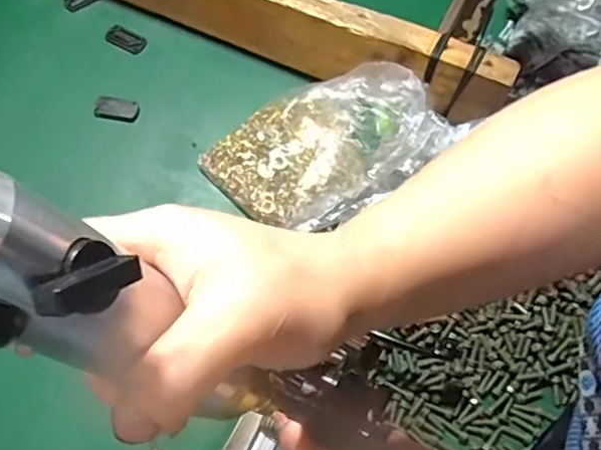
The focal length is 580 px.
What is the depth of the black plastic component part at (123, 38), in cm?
67.8
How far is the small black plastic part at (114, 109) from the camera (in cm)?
64.2
